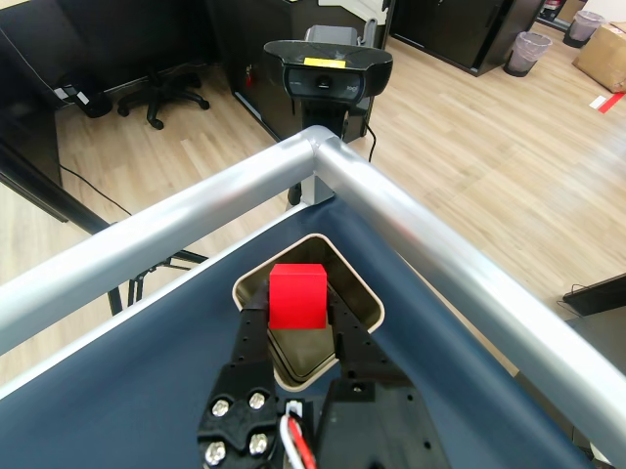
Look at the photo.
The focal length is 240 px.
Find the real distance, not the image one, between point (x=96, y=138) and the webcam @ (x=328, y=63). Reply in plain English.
The vector from point (x=96, y=138) to the webcam @ (x=328, y=63) has a length of 1.927 m.
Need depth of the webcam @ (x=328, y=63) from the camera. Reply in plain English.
The distance from the camera to the webcam @ (x=328, y=63) is 0.163 m.
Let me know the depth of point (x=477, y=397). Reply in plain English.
The depth at point (x=477, y=397) is 0.210 m.
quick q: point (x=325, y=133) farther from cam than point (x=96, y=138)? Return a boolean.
False
